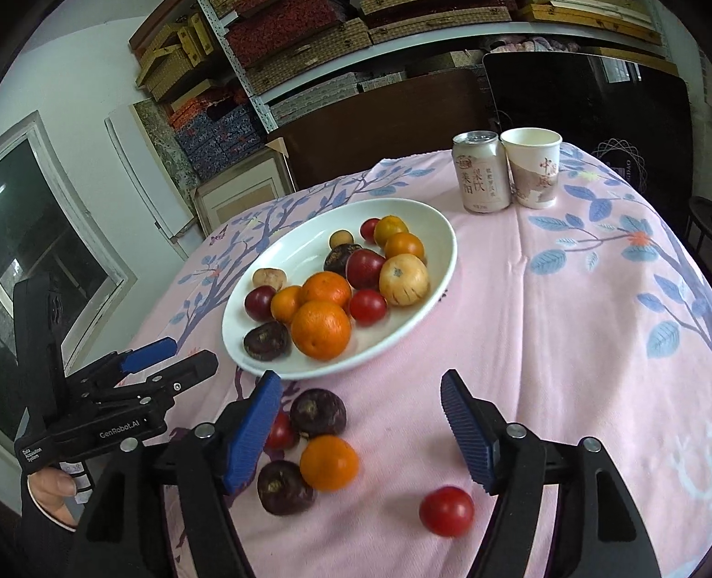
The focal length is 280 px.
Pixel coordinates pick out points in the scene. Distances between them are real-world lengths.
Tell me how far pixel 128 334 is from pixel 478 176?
1468 mm

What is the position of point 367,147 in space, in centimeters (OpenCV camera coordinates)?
(4.5, -56.0, 102.7)

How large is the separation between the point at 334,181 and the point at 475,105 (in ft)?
2.261

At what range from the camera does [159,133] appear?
3.673 feet

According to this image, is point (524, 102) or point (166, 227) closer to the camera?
point (524, 102)

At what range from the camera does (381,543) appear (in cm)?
11.6

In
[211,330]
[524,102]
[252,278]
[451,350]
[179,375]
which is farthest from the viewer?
[524,102]

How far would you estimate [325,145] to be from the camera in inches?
41.94

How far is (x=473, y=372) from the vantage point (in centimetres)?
18.0

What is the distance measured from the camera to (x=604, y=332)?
0.474ft

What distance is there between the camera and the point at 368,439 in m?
0.174

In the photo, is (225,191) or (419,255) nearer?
(419,255)

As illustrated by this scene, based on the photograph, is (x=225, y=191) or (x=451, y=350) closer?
(x=451, y=350)

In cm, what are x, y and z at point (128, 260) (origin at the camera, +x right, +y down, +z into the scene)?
(-111.4, -15.5, 105.4)

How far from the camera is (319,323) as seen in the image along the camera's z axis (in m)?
0.203

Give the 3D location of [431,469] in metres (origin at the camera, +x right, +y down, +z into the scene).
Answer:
(0.046, 0.109, 0.143)

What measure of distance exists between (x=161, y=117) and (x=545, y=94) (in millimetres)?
1820

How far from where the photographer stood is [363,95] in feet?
2.945

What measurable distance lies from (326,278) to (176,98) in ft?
5.561

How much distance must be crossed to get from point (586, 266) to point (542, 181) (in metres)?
0.110

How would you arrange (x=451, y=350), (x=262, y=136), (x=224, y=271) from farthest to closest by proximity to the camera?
(x=262, y=136) → (x=224, y=271) → (x=451, y=350)

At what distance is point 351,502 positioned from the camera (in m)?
0.143

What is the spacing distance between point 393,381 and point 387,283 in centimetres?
7.7
